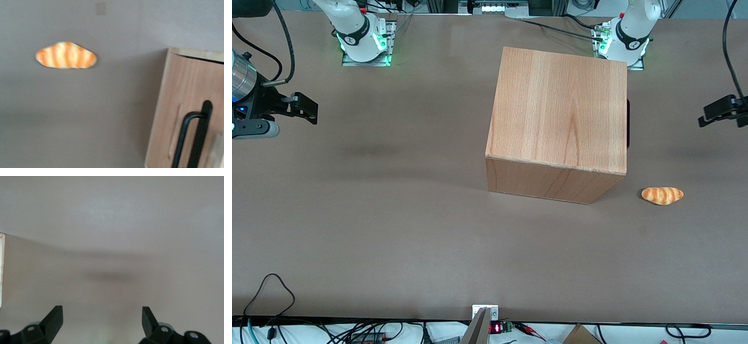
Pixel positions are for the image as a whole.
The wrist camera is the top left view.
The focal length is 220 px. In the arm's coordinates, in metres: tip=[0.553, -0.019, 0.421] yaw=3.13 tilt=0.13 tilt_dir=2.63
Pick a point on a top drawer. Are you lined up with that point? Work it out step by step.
Top drawer: pixel (189, 116)
Where the gripper would land: (102, 74)
Gap right in the image ≈ 0.126 m
Gap up in the image ≈ -0.028 m
Image right, in the arm's axes = (cos(yaw), sin(yaw)) = (cos(3.13), sin(3.13)) = (-1.000, 0.012)
Image up, in the arm's axes = (-sin(yaw), cos(yaw)) = (-0.012, -1.000)
Move = gap right × image right + gap up × image up = 0.126 × (-1.000, 0.012) + (-0.028) × (-0.012, -1.000) = (-0.126, 0.030) m
New position = tip + move = (0.553, -0.019) + (-0.126, 0.030) = (0.427, 0.011) m
Length of the move = √((-0.126)² + 0.030²) = 0.130 m
Lined up (within 0.02 m)? 0.130 ≥ 0.02, so no
